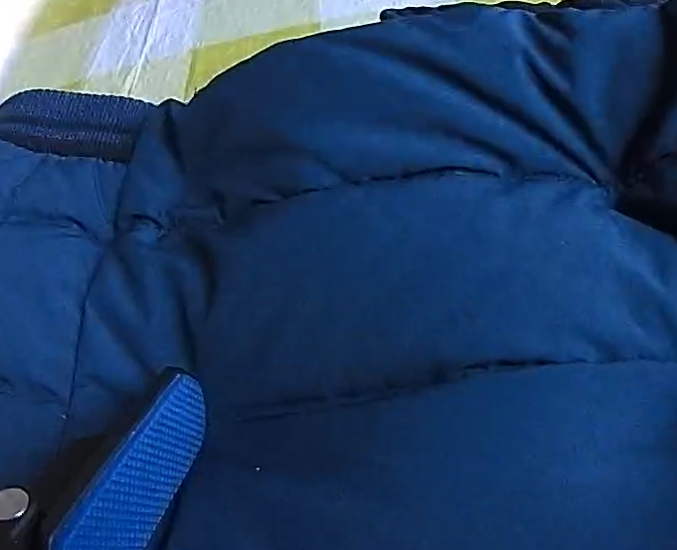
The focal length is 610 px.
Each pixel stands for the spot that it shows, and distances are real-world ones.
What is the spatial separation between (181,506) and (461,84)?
104 millimetres

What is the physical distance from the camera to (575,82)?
0.403 feet

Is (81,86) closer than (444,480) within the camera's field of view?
No

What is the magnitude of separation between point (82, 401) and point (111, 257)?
0.120 ft

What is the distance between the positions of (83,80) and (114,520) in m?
0.219

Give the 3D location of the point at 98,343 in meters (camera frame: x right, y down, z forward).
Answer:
(-0.052, 0.015, 0.124)

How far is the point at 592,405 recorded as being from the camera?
9.6 cm

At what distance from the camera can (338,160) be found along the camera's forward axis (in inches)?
5.02

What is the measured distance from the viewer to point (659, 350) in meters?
0.099

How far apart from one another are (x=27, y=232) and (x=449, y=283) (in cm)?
10.6

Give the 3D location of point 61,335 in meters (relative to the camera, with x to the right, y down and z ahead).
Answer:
(-0.061, 0.014, 0.125)

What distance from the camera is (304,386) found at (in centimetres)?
11.1

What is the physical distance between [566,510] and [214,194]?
0.099 m

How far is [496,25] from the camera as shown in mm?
128

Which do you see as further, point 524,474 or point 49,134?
point 49,134

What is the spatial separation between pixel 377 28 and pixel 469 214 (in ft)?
0.178

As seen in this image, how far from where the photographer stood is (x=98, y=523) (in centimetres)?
8.0

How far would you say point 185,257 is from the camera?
0.132 metres

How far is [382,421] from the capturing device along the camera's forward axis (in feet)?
0.339

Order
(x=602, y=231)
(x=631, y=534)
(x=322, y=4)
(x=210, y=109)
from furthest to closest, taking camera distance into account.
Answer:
(x=322, y=4) > (x=210, y=109) > (x=602, y=231) > (x=631, y=534)

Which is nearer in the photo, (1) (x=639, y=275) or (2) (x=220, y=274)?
(1) (x=639, y=275)

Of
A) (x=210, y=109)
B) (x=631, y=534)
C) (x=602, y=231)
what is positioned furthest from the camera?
(x=210, y=109)

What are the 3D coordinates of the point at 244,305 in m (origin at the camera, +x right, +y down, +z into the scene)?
(-0.019, 0.006, 0.121)
